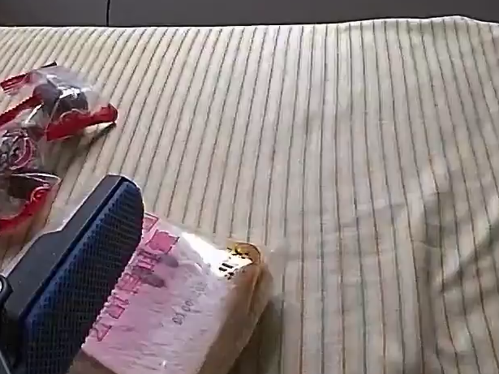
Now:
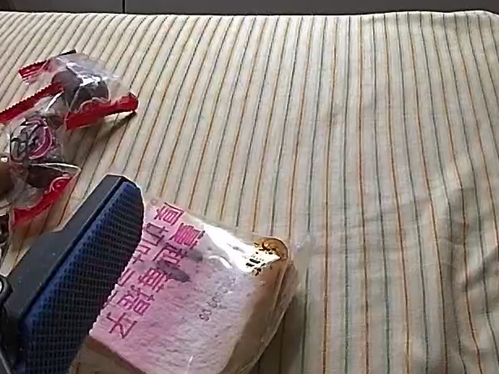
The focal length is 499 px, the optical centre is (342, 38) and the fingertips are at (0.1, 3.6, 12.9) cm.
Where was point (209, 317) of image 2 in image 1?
[183, 321]
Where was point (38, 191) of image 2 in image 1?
[20, 202]
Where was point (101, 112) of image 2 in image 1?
[81, 123]
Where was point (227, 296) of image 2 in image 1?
[201, 300]
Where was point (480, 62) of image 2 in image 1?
[457, 66]
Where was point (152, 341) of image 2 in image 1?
[129, 346]
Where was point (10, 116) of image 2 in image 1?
out of view
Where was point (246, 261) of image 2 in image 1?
[219, 266]
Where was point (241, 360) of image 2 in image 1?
[216, 363]
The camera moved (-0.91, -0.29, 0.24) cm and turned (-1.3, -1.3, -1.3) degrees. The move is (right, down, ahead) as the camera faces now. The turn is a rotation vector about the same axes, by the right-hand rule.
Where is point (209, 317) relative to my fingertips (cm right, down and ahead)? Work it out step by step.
Match in image 1: (183, 321)
Lens distortion: too large to triangulate
Depth by eye ≈ 17.1 cm
Right of the camera ≈ -5.3 cm
Down from the camera ≈ 11.1 cm
Offset = (right, down, depth) - fingertips = (-5.3, 11.1, 17.1) - (0.1, 3.6, 12.9) = (-5.4, 7.5, 4.2) cm
Between the fingers? no
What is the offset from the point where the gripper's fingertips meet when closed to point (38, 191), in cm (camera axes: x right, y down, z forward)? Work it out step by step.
Match in image 1: (20, 202)
Lens distortion: too large to triangulate
Depth by eye ≈ 23.6 cm
Right of the camera ≈ -17.3 cm
Down from the camera ≈ 8.8 cm
Offset = (right, down, depth) - fingertips = (-17.3, 8.8, 23.6) - (0.1, 3.6, 12.9) = (-17.4, 5.2, 10.7) cm
Between the fingers? no
